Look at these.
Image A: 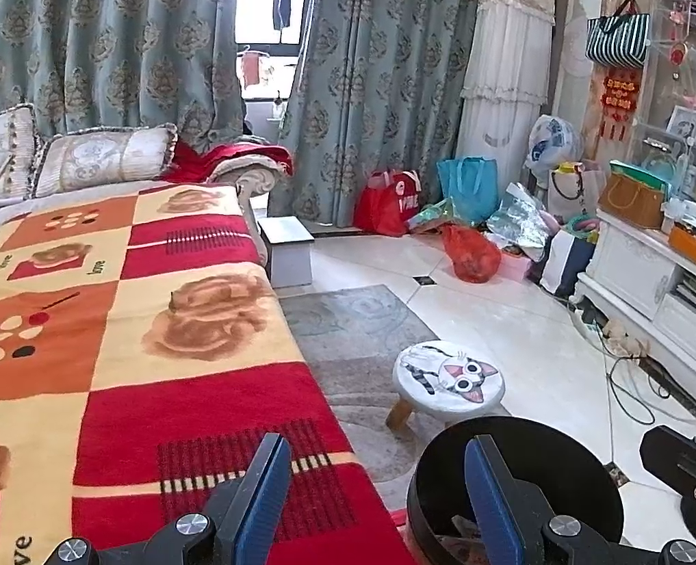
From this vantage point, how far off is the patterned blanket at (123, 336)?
0.45 m.
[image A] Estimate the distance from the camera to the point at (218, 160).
1.47 m.
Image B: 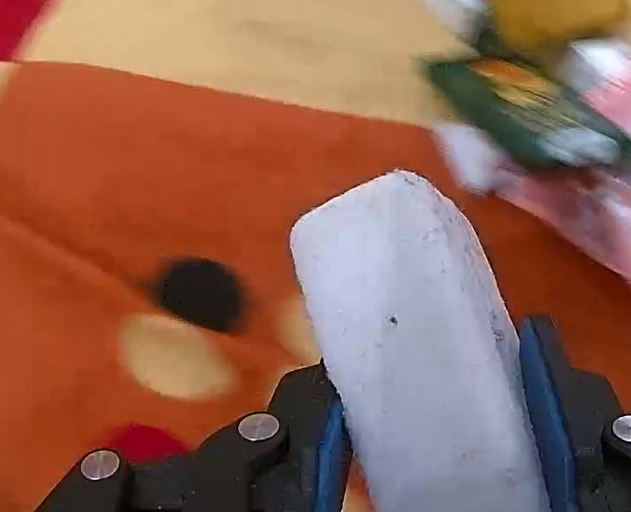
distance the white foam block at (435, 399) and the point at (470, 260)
0.03 m.
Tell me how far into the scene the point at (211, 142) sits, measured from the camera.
0.21 m.
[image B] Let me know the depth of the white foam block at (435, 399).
0.09 m.
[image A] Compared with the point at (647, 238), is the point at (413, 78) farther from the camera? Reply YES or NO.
YES.
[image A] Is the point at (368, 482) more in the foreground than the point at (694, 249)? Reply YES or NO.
YES.
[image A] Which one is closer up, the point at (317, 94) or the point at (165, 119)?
The point at (165, 119).
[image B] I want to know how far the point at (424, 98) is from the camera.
0.22 m.
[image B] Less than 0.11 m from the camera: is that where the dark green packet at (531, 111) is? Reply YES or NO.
NO.
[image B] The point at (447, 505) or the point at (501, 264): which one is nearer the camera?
The point at (447, 505).
